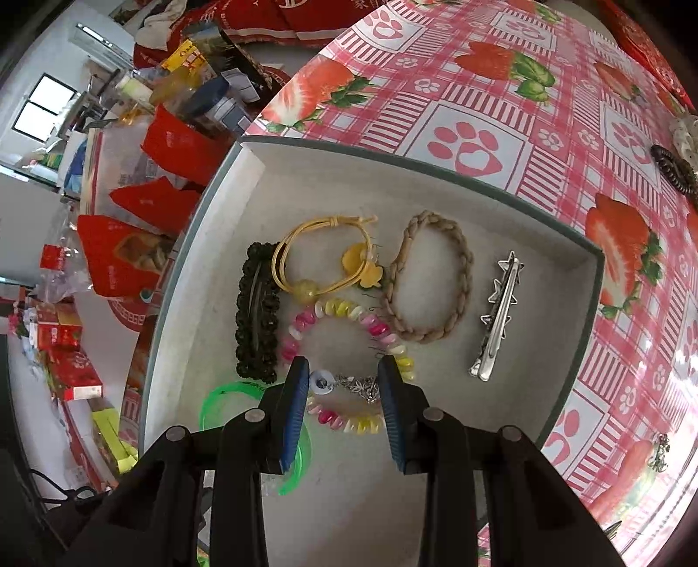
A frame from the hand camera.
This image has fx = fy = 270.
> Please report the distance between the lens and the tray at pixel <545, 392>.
about 3.6 inches
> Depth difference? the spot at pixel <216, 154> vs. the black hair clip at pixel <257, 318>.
about 8.3 inches
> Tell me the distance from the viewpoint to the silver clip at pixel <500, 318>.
about 4.4 inches
